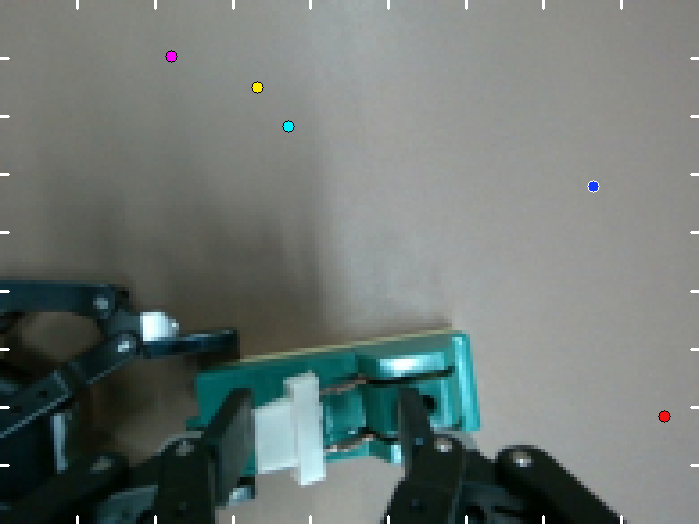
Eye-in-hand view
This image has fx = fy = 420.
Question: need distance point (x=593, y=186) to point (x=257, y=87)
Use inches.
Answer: 7.1 inches.

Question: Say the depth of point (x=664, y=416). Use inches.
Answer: 8.6 inches.

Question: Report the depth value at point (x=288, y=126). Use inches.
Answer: 8.3 inches.

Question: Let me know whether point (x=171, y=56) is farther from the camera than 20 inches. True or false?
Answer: False.

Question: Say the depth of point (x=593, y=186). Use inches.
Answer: 8.7 inches.

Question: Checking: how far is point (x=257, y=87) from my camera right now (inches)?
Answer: 8.3 inches.

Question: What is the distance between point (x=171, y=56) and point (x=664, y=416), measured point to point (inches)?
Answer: 12.3 inches.

